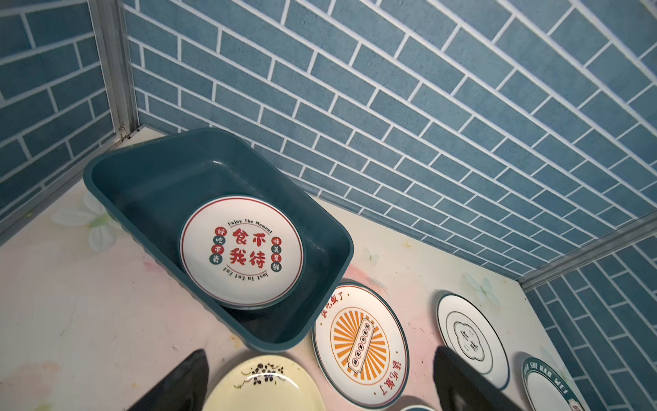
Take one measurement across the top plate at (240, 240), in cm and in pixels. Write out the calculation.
Physical size ≈ 19.1 cm
Edge pixels: (194, 212), (290, 289)
Apparent size = √((290 - 194)² + (289 - 212)²) = 123 px
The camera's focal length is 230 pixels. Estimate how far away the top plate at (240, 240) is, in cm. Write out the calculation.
Distance from the camera = focal length · physical size / apparent size = 230 · 19.1 / 123 = 35.7 cm
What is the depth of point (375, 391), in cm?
34.4
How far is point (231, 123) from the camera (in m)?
0.485
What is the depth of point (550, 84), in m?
0.398
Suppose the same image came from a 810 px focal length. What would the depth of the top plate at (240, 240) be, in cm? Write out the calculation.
Distance from the camera = focal length · physical size / apparent size = 810 · 19.1 / 123 = 125.8 cm
